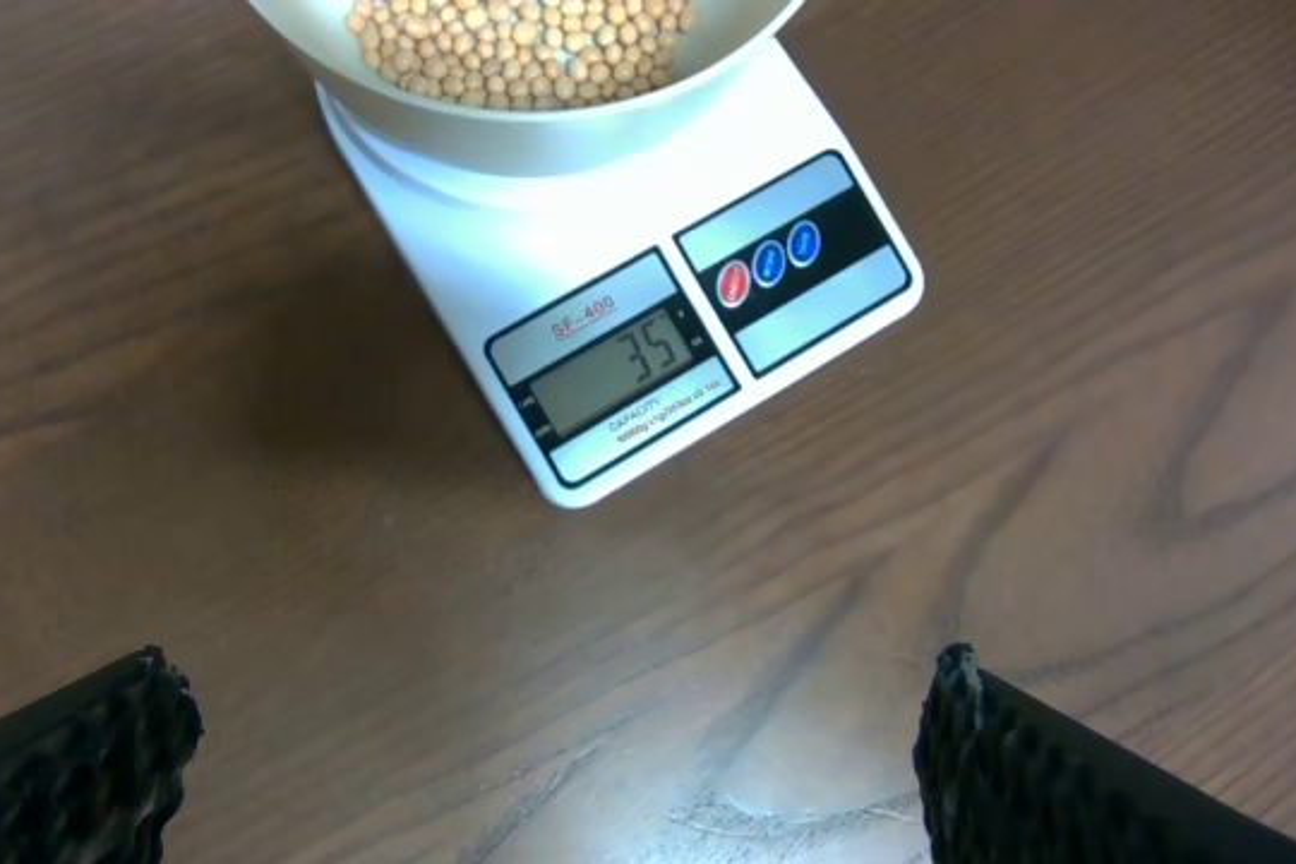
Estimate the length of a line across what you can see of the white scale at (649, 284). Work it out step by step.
True span: about 15.0 cm
Edge pixels: (437, 311), (810, 91)
Apparent span = sqrt((810 - 437)^2 + (311 - 91)^2) = 433 px
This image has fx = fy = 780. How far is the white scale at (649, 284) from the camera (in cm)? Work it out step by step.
Distance = focal length * true span / apparent span = 780 * 15.0 / 433 = 27.0 cm
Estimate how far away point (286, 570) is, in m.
0.254
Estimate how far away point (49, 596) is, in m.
0.249
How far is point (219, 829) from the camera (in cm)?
23.9
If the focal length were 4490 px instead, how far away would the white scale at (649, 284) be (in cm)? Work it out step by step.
Distance = focal length * true span / apparent span = 4490 * 15.0 / 433 = 155.5 cm
